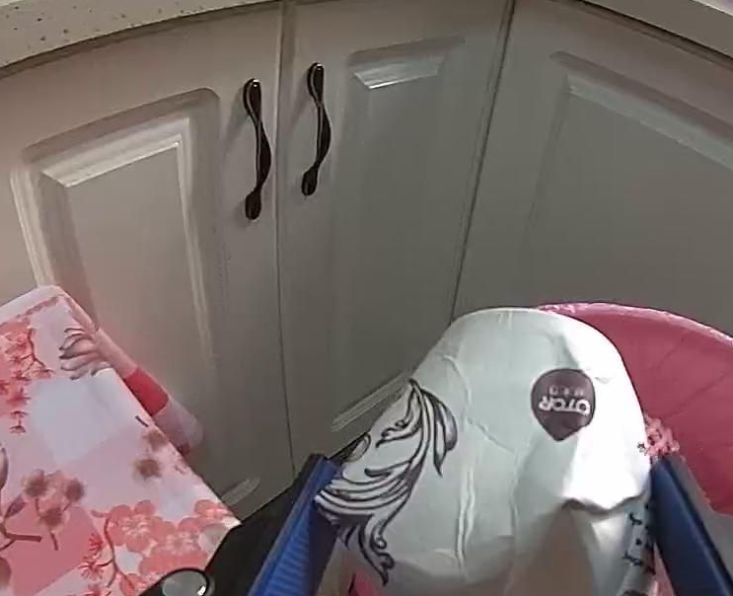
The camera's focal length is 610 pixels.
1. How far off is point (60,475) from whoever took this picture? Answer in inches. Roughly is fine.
About 11 inches from the camera.
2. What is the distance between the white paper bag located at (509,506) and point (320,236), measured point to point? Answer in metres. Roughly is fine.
Straight line: 0.55 metres.
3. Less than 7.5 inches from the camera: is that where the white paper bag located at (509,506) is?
Yes
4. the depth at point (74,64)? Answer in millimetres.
Around 354 millimetres.
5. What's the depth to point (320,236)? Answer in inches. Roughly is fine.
Approximately 25 inches.
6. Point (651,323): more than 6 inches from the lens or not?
Yes
